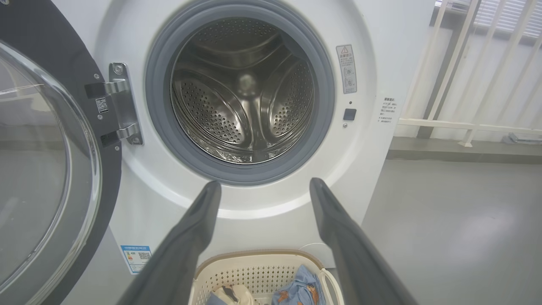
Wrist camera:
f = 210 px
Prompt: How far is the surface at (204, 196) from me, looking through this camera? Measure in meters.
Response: 0.093m

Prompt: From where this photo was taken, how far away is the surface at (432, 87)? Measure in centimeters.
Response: 132.4cm

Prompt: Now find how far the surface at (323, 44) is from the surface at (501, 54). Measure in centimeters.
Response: 165.0cm

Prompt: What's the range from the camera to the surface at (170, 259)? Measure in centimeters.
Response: 6.7cm

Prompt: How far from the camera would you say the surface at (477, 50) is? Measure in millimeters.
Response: 1192mm

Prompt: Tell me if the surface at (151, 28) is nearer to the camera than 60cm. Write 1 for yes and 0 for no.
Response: 1

